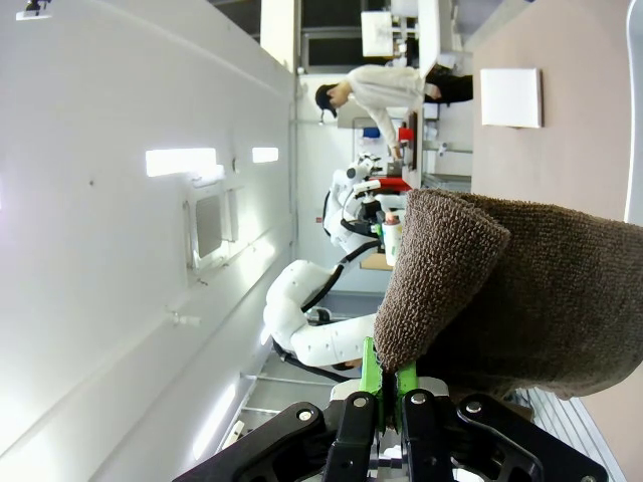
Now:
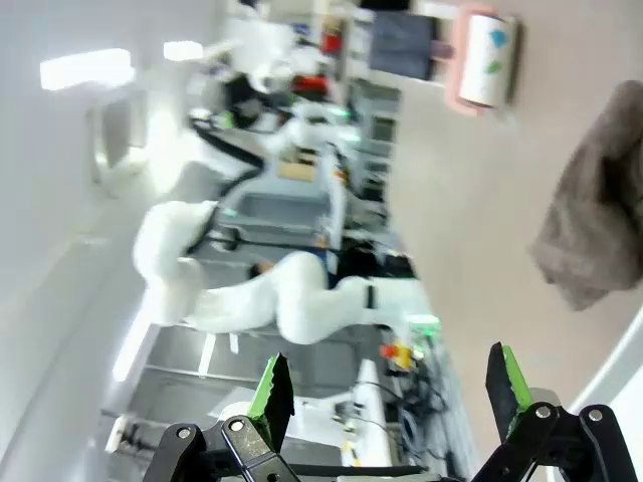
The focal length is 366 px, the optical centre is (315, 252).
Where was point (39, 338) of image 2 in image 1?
[125, 403]
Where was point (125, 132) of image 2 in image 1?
[215, 225]
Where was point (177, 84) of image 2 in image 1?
[260, 186]
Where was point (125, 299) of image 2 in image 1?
[209, 382]
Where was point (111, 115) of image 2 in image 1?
[202, 208]
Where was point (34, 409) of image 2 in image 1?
[110, 467]
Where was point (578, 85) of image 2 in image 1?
[579, 98]
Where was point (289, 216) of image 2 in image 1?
[369, 314]
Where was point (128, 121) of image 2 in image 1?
[218, 215]
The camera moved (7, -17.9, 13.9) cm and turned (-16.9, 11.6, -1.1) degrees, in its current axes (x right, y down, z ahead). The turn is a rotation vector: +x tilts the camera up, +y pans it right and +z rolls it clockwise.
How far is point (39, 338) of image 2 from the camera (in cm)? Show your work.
In image 1: (125, 403)
Lens distortion: too large to triangulate
Depth by eye ≈ 179.7 cm
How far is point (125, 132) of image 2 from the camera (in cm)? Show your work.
In image 1: (215, 225)
Lens distortion: too large to triangulate
Depth by eye ≈ 276.5 cm
